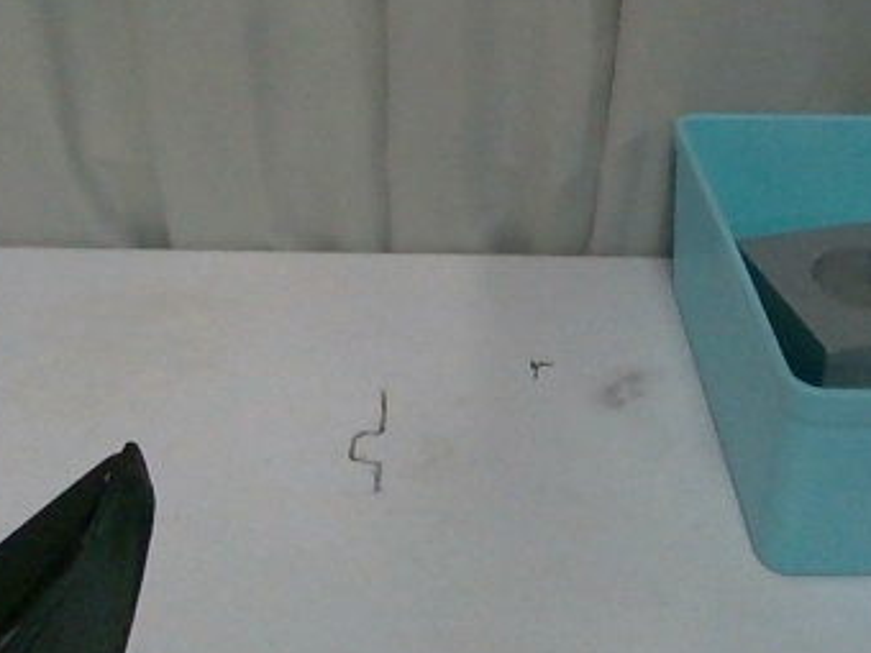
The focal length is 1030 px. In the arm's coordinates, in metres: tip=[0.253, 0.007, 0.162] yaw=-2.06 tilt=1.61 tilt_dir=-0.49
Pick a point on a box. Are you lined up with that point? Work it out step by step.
Box: pixel (854, 449)
Spot straight below the gripper: below the picture
Error right in the picture ≈ 0.143 m
Error up in the picture ≈ 0.214 m
Picture right, in the arm's axes = (cos(yaw), sin(yaw)) = (cos(-2.06), sin(-2.06)) = (-0.470, -0.883)
Picture up, in the arm's axes = (-sin(yaw), cos(yaw)) = (0.883, -0.470)
Move = error right * picture right + error up * picture up = 0.143 * (-0.470, -0.883) + 0.214 * (0.883, -0.470) = (0.122, -0.227) m
Target = tip + move = (0.253, 0.007) + (0.122, -0.227) = (0.375, -0.220) m
Distance to move = sqrt(0.122^2 + (-0.227)^2) = 0.258 m
Lined up (within 0.02 m)? 0.258 >= 0.02, so no
